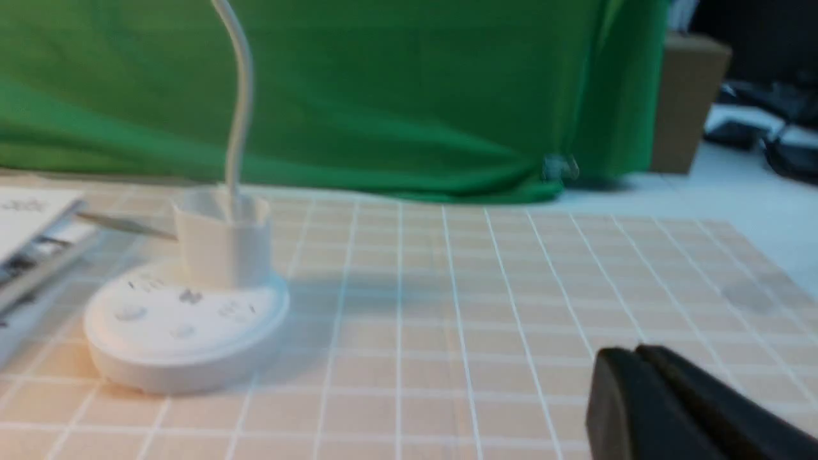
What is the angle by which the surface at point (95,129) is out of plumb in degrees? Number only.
38
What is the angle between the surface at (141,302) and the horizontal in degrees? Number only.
8
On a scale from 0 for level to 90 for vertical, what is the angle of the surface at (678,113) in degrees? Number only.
90
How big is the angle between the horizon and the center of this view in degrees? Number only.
28
